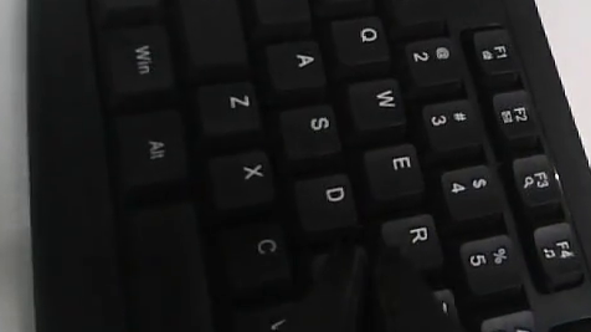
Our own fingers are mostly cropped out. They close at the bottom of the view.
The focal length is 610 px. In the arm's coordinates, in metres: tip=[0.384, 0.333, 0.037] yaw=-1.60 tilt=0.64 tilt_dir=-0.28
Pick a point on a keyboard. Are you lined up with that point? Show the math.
Keyboard: at (256, 95)
Going straight down, the gripper lands at: (342, 321)
Error right in the image ≈ -0.024 m
Error up in the image ≈ 0.056 m
Image right, in the arm's axes = (cos(yaw), sin(yaw)) = (cos(-1.60), sin(-1.60)) = (-0.029, -1.000)
Image up, in the arm's axes = (-sin(yaw), cos(yaw)) = (1.000, -0.029)
Move = error right × image right + error up × image up = -0.024 × (-0.029, -1.000) + 0.056 × (1.000, -0.029) = (0.057, 0.022) m
Target = tip + move = (0.384, 0.333) + (0.057, 0.022) = (0.441, 0.355) m
Length of the move = √(0.057² + 0.022²) = 0.061 m
Lined up (within 0.02 m)? 0.061 ≥ 0.02, so no
